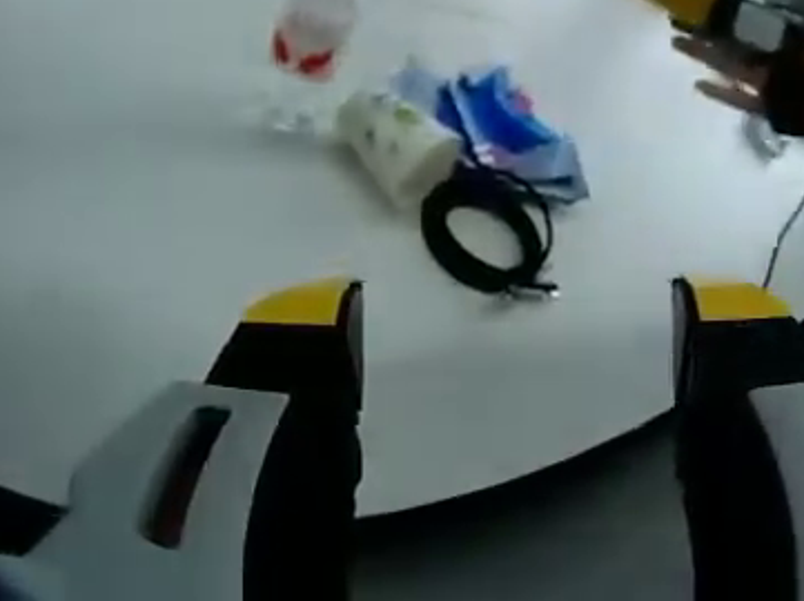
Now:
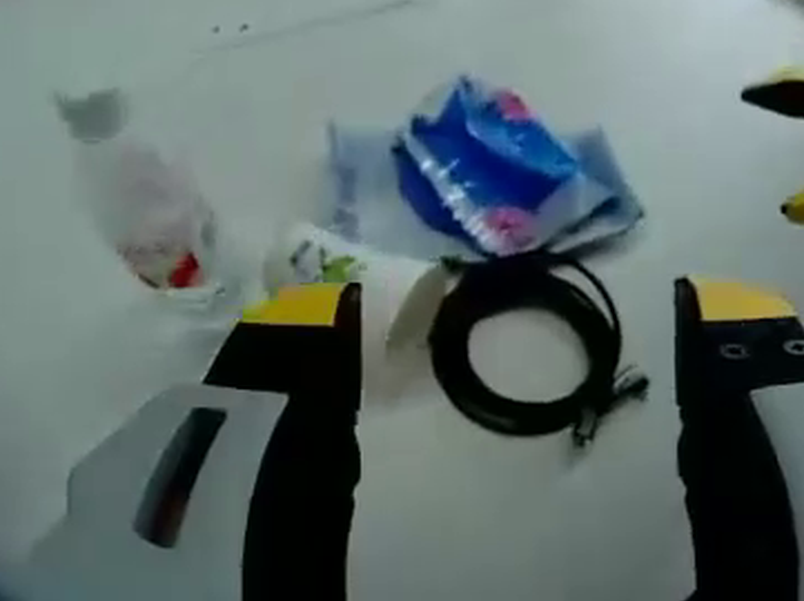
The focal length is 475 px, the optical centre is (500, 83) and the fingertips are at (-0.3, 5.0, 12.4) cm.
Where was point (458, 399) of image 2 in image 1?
[431, 245]
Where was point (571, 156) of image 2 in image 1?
[555, 134]
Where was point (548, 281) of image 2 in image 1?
[513, 202]
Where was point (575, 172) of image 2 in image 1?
[558, 140]
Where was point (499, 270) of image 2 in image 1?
[482, 180]
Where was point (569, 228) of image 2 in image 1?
[536, 180]
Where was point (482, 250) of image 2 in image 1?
[477, 162]
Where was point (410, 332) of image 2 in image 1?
[416, 188]
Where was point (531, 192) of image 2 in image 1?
[520, 143]
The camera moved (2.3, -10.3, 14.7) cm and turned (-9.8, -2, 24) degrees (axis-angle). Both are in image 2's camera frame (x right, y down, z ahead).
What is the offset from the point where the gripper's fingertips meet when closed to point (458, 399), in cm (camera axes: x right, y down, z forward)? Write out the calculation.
In image 1: (431, 245)
Lens distortion: too large to triangulate
Depth ≈ 21.2 cm
Right of the camera ≈ -2.3 cm
Down from the camera ≈ 16.9 cm
Offset = (right, down, depth) - fingertips = (-2.3, 16.9, 21.2) - (-0.3, 5.0, 12.4) = (-2.0, 11.9, 8.8) cm
Between the fingers? no
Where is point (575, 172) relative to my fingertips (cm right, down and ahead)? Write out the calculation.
In image 1: (558, 140)
Lens distortion: small
Corrected for the turn = (558, 140) rotated by (9.8, 2, -24) degrees = (576, 29)
Disparity in y = 29 - 172 = -143 px
Pixels from centre = 29 - 83 = -54 px
Depth = (focal length × move down - pixels from centre × move ahead) / disparity = (475 × (-10.3) - (-54) × 14.7) / (-143) = (-4892.5 - (-793.8)) / (-143) = -4098.7 / (-143) = 28.7 cm
Right of the camera = (x - centre x) × depth / focal length = (575 - 500) × 28.7 / 475 = 4.5 cm
Down from the camera = (y - centre y) × depth / focal length = (172 - 83) × 28.7 / 475 = 5.4 cm
Offset = (right, down, depth) - fingertips = (4.5, 5.4, 28.7) - (-0.3, 5.0, 12.4) = (4.8, 0.4, 16.3) cm
Between the fingers? no
